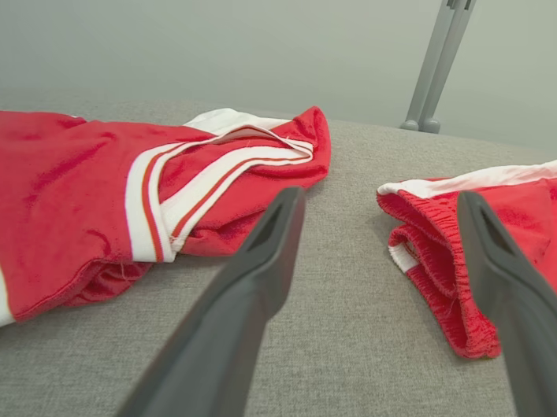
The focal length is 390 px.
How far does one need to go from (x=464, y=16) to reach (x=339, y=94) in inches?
10.18

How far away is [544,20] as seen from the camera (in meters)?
0.593

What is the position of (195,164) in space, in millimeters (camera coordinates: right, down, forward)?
(-50, -28, 257)

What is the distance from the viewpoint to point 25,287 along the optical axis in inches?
7.43

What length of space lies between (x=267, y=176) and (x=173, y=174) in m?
0.059

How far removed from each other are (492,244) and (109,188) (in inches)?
7.64

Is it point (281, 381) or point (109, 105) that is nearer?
point (281, 381)

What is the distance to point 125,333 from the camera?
0.675 ft

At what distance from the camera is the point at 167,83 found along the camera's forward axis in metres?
0.661

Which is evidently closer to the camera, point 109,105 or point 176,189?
point 176,189

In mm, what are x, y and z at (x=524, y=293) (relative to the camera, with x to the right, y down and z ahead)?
(45, 16, 64)

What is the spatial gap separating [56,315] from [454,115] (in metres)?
0.724

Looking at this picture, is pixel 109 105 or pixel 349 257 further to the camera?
pixel 109 105

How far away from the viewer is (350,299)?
226 mm

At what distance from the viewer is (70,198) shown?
21.3cm

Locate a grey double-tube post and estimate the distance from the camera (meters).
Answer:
(451,22), 0.601 meters

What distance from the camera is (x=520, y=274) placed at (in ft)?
0.220

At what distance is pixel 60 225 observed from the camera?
205mm
